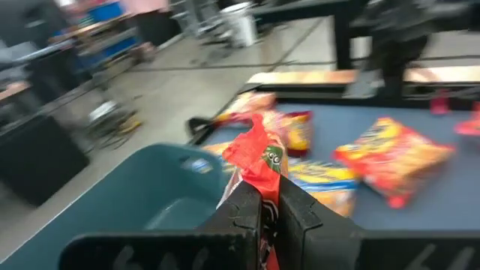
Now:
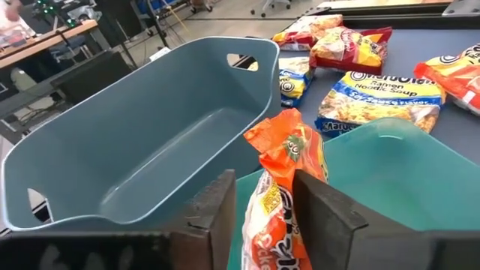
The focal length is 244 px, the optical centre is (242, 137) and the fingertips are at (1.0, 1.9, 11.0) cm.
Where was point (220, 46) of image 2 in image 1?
[170, 150]
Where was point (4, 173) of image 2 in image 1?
out of view
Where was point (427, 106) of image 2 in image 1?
[346, 190]
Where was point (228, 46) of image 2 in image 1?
[177, 152]
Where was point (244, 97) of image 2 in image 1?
[196, 187]
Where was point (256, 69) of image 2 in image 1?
[206, 170]
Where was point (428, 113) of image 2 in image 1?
[348, 197]
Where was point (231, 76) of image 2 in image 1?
[183, 173]
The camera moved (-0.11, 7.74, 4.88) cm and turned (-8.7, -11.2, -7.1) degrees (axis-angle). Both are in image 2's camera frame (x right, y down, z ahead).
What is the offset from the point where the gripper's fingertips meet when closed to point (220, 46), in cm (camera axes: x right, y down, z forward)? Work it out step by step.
Same point in image 1: (170, 150)
Lens distortion: small
Without the rotation = (170, 150) rotated by (8.7, 11.2, 7.1) degrees = (221, 107)
Disparity in y = 107 − 46 = 61 px
Pixels from centre = 107 − 137 = -30 px
Depth = (focal length × move down − pixels from centre × move ahead) / disparity = (244 × 7.74 − (-30) × 4.88) / 61 = (1888.56 − (-146.4)) / 61 = 2034.96 / 61 = 33.4 cm
Right of the camera = (x − centre x) × depth / focal length = (220 − 242) × 33.4 / 244 = -3.0 cm
Down from the camera = (y − centre y) × depth / focal length = (46 − 137) × 33.4 / 244 = -12.5 cm
From the fingertips = (right, down, depth) − fingertips = (-3.0, -12.5, 33.4) − (1.0, 1.9, 11.0) = (-4.0, -14.4, 22.4) cm
Is that point where the fingertips would close? no
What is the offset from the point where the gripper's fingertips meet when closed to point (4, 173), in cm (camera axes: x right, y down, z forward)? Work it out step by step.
Same point in image 1: out of view, so can't triangulate
Estimated depth ≈ 20.9 cm
Right of the camera ≈ -20.7 cm
Down from the camera ≈ 3.2 cm
From the fingertips = (right, down, depth) − fingertips = (-20.7, 3.2, 20.9) − (1.0, 1.9, 11.0) = (-21.7, 1.3, 9.9) cm
Is that point where the fingertips would close? no
